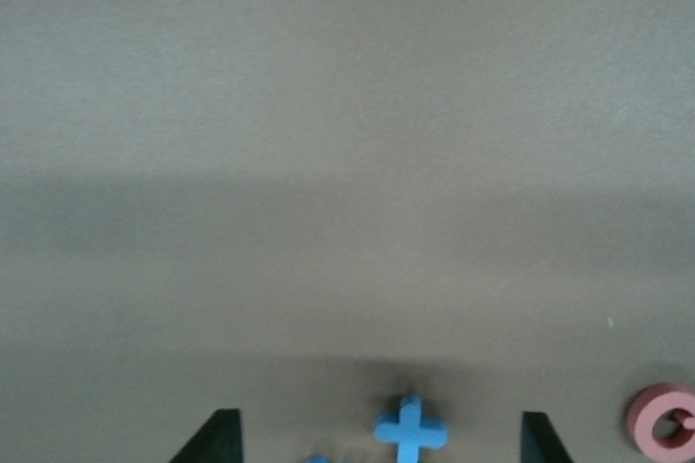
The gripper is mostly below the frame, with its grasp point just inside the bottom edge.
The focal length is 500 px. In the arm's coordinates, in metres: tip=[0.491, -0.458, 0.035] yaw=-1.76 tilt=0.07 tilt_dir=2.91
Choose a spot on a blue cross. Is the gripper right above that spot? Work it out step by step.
Blue cross: at (406, 430)
Going straight down, the gripper lands at: (387, 386)
Offset right in the picture: about 0.008 m
Offset up in the picture: about -0.016 m
Picture right, in the arm's axes = (cos(yaw), sin(yaw)) = (cos(-1.76), sin(-1.76)) = (-0.188, -0.982)
Picture up, in the arm's axes = (-sin(yaw), cos(yaw)) = (0.982, -0.188)
Move = offset right * picture right + offset up * picture up = 0.008 * (-0.188, -0.982) + (-0.016) * (0.982, -0.188) = (-0.017, -0.005) m
Target = tip + move = (0.491, -0.458) + (-0.017, -0.005) = (0.474, -0.463) m
Length of the move = sqrt((-0.017)^2 + (-0.005)^2) = 0.018 m
Lined up (within 0.02 m)? 0.018 < 0.02, so yes
